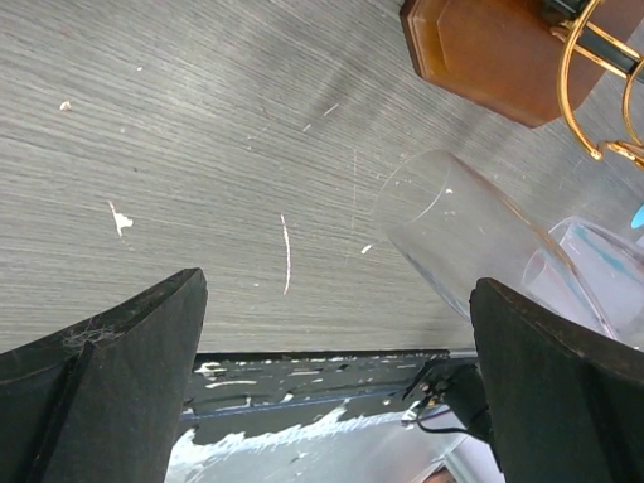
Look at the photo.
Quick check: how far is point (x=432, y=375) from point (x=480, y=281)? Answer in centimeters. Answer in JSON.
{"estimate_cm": 52.3}

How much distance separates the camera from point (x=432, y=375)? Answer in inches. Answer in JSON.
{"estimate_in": 24.7}

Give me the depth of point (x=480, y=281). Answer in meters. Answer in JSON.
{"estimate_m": 0.139}

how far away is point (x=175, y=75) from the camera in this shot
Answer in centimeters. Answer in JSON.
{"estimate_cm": 22.3}

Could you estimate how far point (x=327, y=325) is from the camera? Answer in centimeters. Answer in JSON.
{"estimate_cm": 43.3}

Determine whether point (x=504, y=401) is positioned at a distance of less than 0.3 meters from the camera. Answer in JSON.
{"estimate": true}

